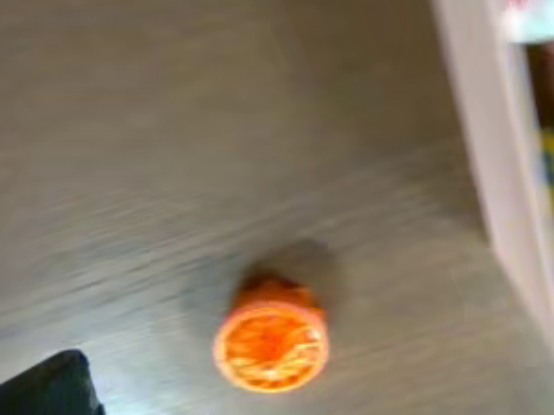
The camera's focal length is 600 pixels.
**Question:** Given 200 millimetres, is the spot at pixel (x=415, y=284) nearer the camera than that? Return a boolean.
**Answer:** false

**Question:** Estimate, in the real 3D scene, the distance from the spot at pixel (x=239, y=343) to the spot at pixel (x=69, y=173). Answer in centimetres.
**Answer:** About 11.0 centimetres, straight-line.

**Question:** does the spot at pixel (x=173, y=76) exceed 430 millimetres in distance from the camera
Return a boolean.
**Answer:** false

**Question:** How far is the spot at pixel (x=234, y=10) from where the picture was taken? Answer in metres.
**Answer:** That's 0.257 metres.

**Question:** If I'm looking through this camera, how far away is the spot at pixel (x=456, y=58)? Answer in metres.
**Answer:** Somewhere near 0.241 metres.

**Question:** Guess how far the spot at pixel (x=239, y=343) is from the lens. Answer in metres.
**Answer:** Maybe 0.296 metres.

